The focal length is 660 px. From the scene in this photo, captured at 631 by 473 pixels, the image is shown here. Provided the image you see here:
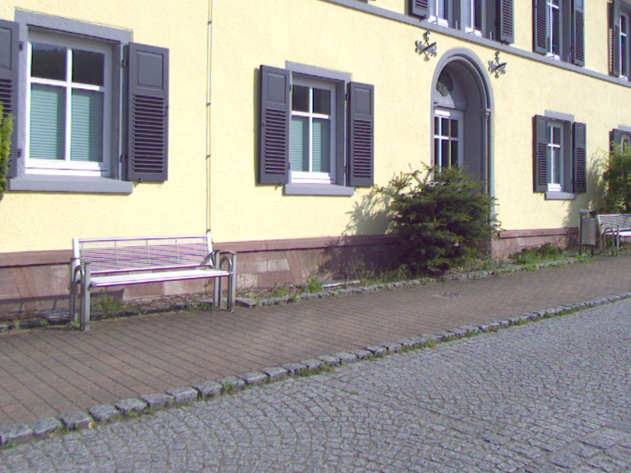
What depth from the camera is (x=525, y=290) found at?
901 cm

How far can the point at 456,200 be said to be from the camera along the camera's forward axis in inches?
397

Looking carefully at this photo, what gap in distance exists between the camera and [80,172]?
742 cm

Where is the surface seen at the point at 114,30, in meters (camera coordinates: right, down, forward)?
(-2.32, -2.30, 7.44)

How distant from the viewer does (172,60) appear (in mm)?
7973

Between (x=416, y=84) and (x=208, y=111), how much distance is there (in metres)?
4.27

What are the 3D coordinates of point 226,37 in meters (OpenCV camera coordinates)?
(-1.16, -2.51, 8.49)

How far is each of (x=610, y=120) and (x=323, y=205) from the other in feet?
32.5

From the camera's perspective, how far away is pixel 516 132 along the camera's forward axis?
13438 mm

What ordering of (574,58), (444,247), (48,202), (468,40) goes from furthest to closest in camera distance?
(574,58) > (468,40) > (444,247) > (48,202)

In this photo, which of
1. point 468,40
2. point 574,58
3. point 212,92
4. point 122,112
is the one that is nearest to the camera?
point 122,112

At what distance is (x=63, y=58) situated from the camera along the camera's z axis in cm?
830

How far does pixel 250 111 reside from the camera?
8.83 m

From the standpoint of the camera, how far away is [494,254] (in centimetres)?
1117

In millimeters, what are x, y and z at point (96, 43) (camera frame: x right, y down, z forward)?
(-2538, -2153, 7471)

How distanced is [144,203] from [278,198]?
208 cm

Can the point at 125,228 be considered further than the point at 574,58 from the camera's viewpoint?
No

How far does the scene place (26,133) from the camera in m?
6.86

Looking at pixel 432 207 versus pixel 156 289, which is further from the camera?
pixel 432 207

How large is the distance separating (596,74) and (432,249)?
27.3 feet

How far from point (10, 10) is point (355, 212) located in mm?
5571

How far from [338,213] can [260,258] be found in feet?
5.24

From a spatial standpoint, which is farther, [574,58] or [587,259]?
[574,58]
